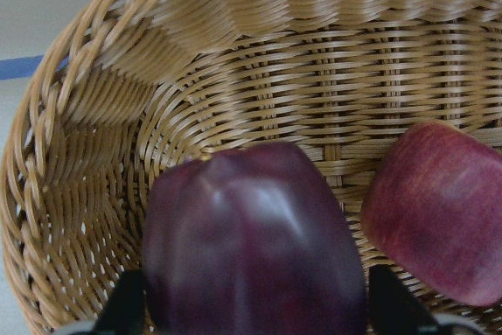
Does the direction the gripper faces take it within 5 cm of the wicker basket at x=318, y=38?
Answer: No.
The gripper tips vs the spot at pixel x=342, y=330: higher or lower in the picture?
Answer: Higher.
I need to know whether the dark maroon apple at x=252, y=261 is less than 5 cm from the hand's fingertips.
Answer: Yes.
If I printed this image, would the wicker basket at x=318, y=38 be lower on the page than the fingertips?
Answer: No.
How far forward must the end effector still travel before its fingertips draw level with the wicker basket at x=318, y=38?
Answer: 6.1 cm.
